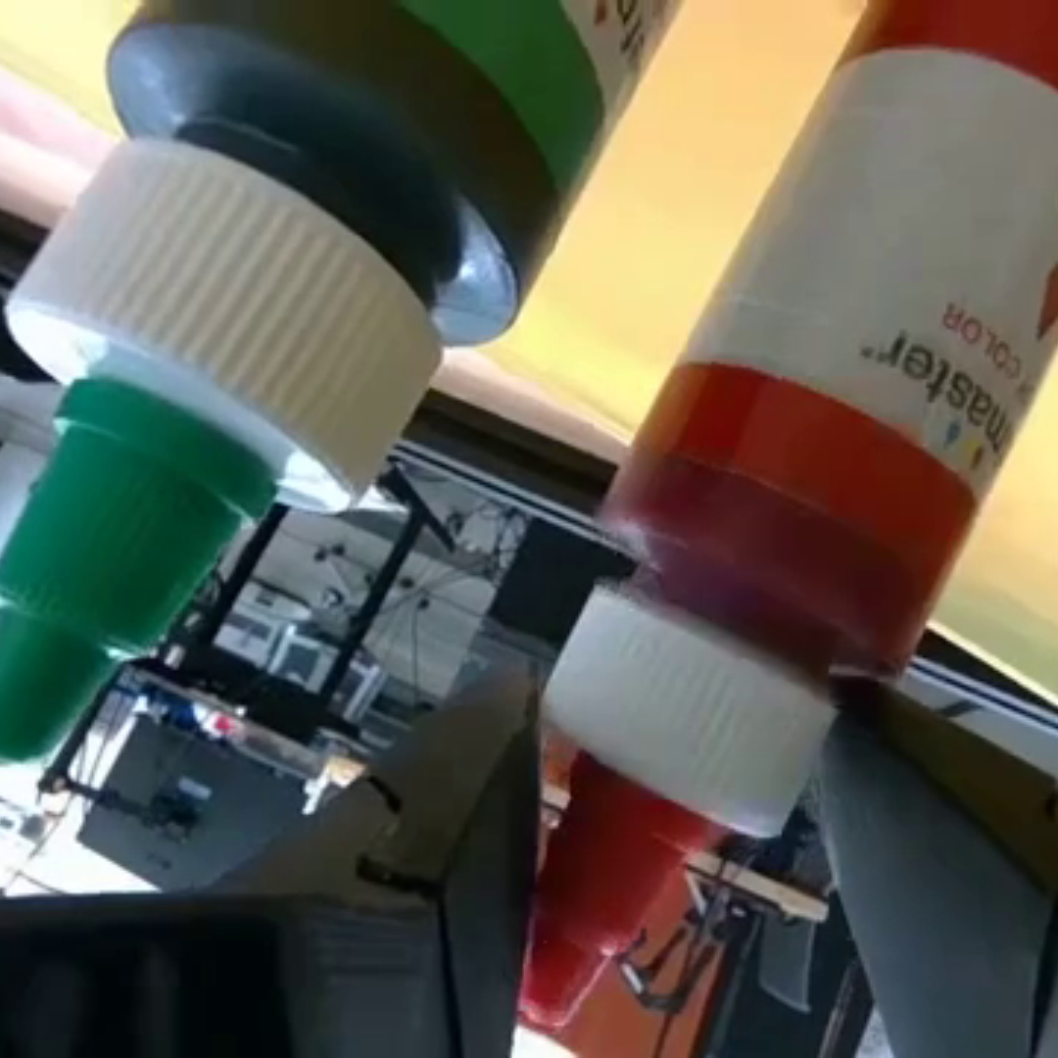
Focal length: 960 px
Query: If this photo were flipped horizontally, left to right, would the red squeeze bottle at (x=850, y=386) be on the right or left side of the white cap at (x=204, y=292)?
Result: left
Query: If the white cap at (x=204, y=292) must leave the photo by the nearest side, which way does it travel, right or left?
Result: left
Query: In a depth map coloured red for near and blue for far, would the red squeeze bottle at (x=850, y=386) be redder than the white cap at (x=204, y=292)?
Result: no
